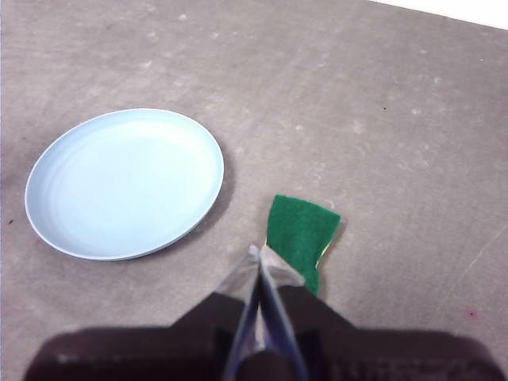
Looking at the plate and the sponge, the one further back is the plate.
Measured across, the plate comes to 20 cm.
